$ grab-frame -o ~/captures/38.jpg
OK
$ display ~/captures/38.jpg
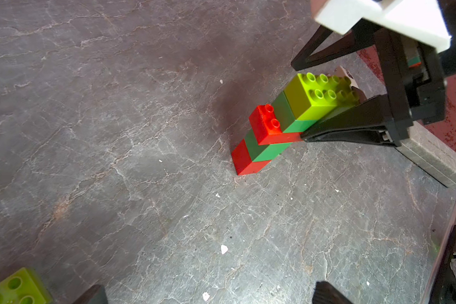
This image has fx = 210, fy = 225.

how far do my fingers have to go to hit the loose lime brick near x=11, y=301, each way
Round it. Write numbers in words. left six inches; down two inches; forward one inch
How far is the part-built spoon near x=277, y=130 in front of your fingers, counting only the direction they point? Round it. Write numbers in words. five inches
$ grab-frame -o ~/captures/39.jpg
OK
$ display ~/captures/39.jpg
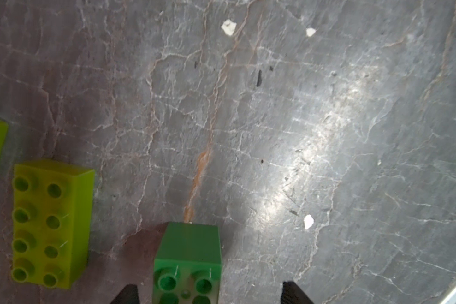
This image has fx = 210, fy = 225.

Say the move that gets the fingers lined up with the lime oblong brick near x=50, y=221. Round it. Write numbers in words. left three inches; up one inch
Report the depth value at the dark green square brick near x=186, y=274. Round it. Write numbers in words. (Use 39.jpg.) four inches
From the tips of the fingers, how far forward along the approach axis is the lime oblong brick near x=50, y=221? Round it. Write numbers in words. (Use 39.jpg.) one inch
